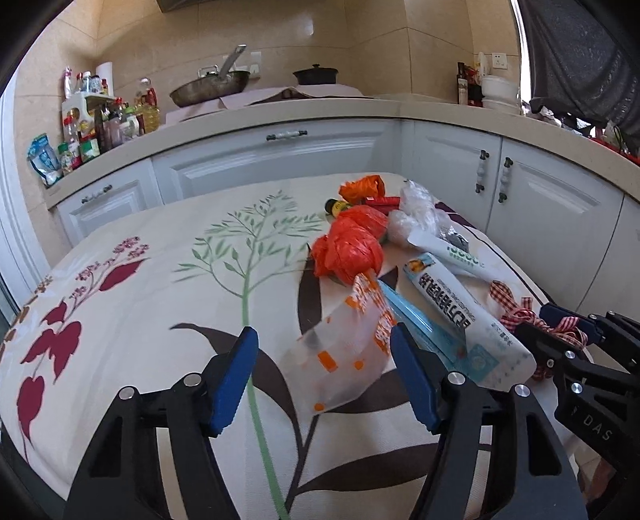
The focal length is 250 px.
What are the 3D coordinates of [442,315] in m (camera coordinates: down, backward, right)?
(0.030, -0.145, 0.078)

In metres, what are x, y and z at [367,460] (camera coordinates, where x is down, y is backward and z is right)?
(0.091, -0.088, 0.021)

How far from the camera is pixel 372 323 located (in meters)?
0.119

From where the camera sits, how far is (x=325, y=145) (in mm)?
689

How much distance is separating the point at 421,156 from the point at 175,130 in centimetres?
75.2

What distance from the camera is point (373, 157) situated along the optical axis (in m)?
0.770

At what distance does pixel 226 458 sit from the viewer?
0.089 m

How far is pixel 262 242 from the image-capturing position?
26.2 cm

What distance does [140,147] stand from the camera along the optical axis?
0.457 m

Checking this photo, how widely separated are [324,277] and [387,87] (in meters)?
1.061

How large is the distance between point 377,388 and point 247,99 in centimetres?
77.1

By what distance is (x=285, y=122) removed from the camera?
600 millimetres

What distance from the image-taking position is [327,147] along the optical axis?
69.4 cm

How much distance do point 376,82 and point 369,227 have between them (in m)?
1.099

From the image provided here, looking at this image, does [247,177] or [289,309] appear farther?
[247,177]

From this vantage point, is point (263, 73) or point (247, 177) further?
point (263, 73)

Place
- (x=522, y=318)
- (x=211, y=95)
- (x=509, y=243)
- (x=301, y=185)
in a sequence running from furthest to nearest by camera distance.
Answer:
(x=211, y=95) > (x=509, y=243) > (x=301, y=185) > (x=522, y=318)

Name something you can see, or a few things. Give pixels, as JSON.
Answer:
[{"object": "clear wrapper", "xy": [344, 348]}]
